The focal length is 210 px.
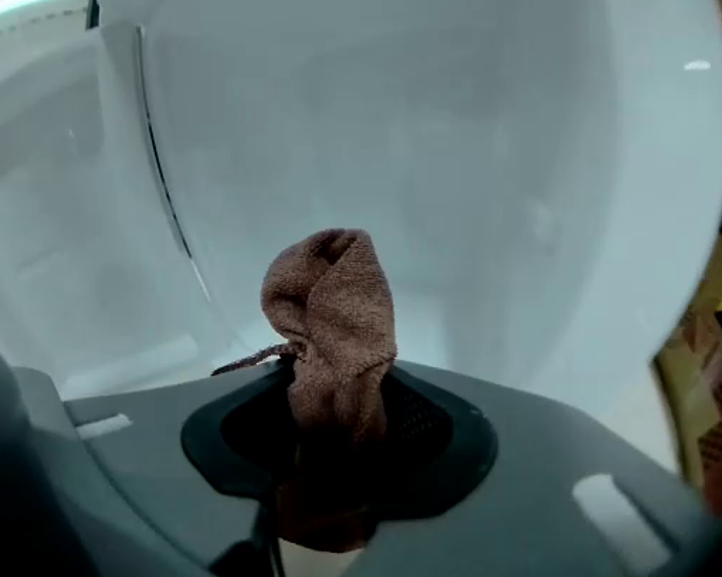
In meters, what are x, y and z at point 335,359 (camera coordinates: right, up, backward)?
(-0.010, -0.028, -0.084)

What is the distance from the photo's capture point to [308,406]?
88 millimetres

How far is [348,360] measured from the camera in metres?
0.083

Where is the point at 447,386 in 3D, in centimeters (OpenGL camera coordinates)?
(3.2, -3.6, -7.5)

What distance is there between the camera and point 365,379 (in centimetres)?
8.7

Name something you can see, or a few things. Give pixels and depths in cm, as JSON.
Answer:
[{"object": "brown cloth", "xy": [334, 309], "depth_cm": 8.8}]

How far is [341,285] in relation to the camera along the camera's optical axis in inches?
3.51

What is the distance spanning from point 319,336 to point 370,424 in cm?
4.8

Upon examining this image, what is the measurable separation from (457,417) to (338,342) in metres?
0.050

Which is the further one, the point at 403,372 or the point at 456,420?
the point at 403,372

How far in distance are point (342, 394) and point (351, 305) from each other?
3.7cm

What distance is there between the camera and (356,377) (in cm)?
8.5

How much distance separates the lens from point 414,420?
0.076 metres

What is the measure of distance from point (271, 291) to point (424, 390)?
75 millimetres

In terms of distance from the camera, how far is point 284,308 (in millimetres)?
94

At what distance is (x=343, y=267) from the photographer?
0.090 meters
